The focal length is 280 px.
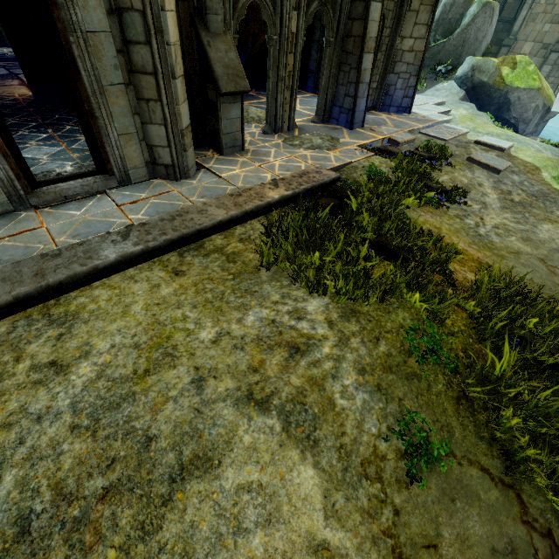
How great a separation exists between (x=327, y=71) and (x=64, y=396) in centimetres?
1024

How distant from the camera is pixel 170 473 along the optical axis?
207 centimetres

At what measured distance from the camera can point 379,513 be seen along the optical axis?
6.68ft

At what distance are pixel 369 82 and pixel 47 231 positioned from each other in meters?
9.53

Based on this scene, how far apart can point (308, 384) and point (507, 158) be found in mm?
10973

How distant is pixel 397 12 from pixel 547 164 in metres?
7.10

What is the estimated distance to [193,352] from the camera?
9.14 ft

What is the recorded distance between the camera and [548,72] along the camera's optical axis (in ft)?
75.1

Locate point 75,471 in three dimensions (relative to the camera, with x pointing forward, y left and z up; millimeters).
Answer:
(2150, 1569, -1475)

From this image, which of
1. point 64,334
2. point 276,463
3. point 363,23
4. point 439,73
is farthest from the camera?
point 439,73

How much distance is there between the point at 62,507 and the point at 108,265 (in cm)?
263

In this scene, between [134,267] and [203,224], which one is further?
[203,224]

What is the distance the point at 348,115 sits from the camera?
9141 mm

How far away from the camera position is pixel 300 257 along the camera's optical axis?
3.72 meters

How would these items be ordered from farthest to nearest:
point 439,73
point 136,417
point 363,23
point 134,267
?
point 439,73 → point 363,23 → point 134,267 → point 136,417

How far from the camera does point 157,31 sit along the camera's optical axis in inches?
170

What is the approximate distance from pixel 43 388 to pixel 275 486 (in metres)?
2.30

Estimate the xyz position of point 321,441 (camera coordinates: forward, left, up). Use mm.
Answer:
(2199, -333, -1275)

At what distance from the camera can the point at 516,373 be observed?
2777 millimetres

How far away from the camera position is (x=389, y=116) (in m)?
11.0

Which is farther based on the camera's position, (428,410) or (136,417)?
(428,410)

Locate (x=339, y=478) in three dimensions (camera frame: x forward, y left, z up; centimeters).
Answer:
(209, -45, -149)

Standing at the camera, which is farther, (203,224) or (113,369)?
(203,224)
